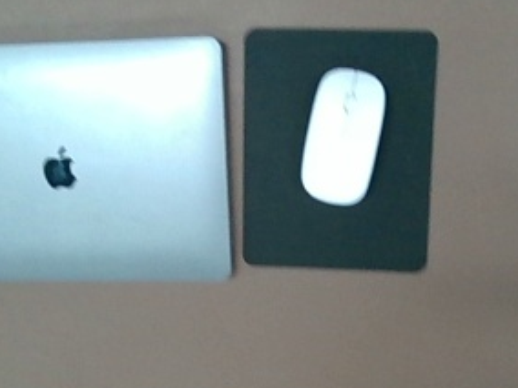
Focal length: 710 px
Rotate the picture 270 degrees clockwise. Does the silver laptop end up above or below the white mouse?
Below
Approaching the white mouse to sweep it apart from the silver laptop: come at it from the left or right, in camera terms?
Left
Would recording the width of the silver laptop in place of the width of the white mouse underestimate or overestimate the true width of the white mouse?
Overestimate
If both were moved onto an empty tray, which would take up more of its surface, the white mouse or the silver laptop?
The silver laptop
